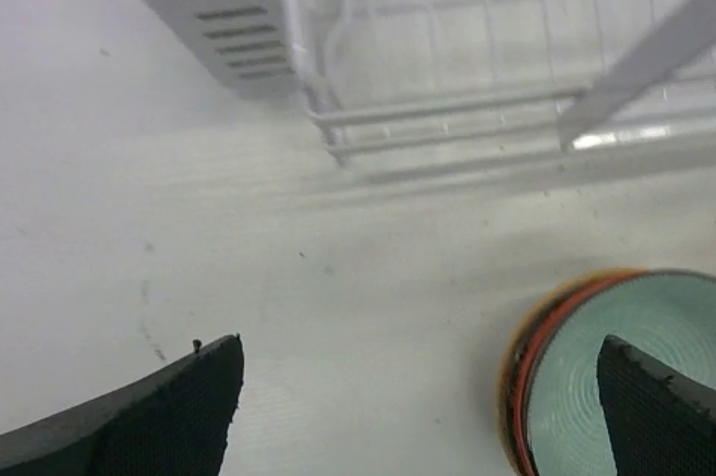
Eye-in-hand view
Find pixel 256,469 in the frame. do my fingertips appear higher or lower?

Higher.

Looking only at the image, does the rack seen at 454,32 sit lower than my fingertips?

No.

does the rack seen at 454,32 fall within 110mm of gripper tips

No.

